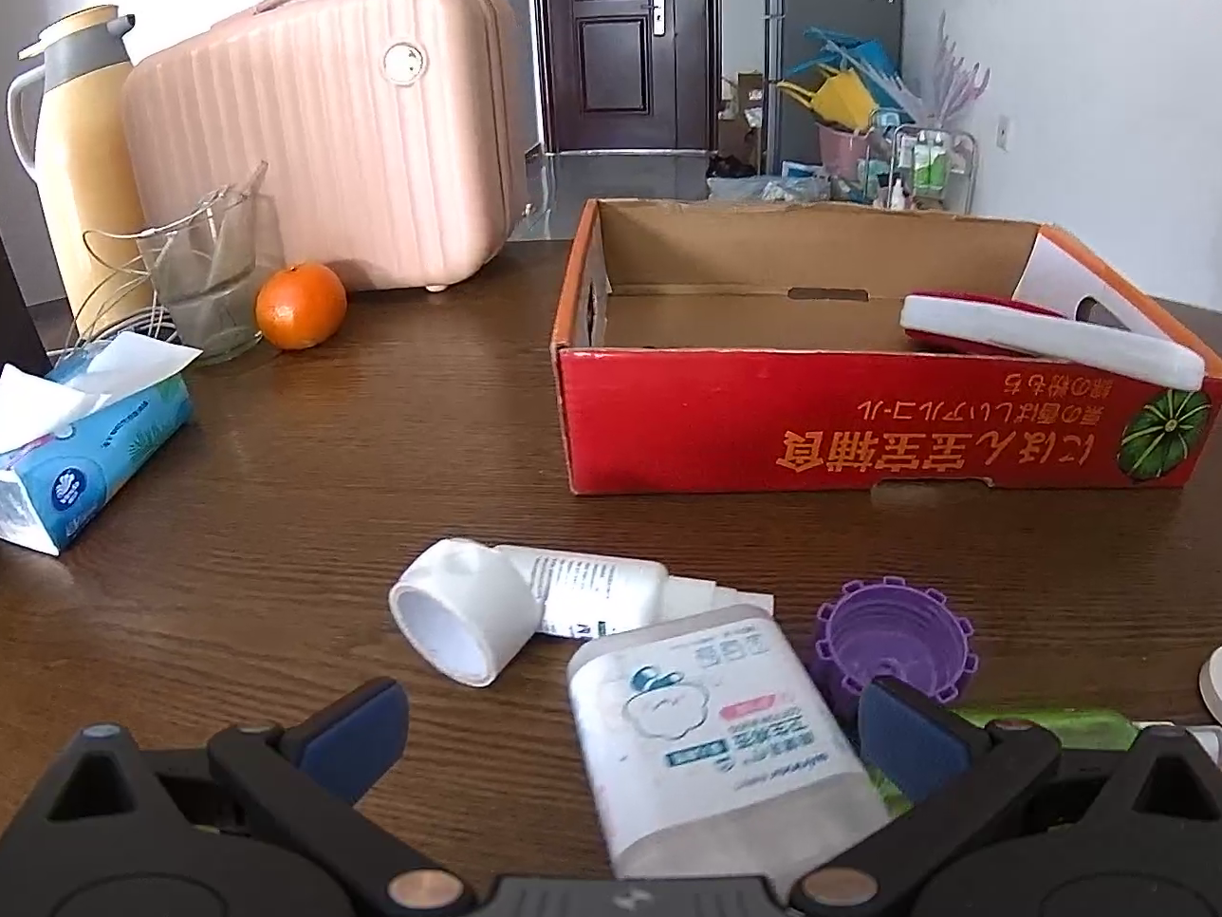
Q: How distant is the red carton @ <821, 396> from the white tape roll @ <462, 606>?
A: 15.6 cm.
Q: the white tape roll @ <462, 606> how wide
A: 4.3 cm.
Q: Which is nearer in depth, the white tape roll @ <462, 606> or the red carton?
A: The white tape roll.
